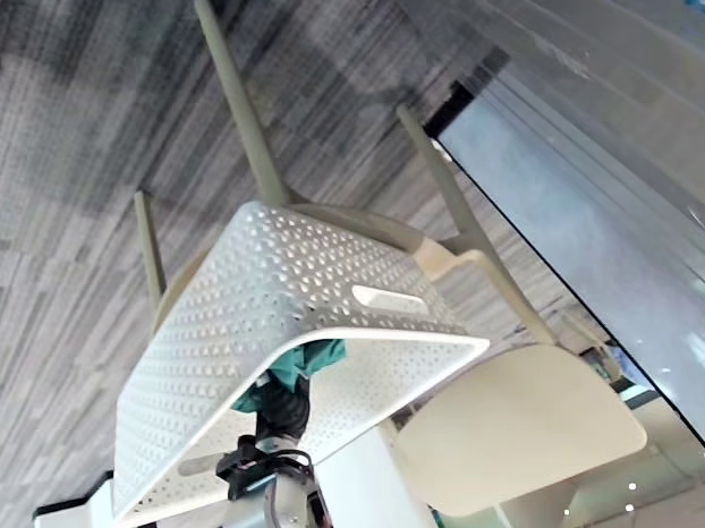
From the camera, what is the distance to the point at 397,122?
888mm

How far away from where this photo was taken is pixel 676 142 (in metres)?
0.229

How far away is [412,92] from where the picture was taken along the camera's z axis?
865mm

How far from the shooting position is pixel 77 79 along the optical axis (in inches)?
23.15
